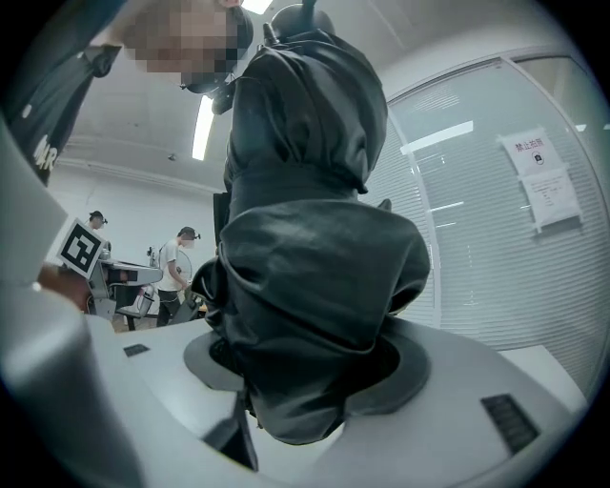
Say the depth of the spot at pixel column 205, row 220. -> About 2.49 metres
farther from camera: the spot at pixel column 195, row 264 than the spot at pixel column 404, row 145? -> Yes
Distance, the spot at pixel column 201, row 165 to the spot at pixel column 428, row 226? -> About 3.52 metres
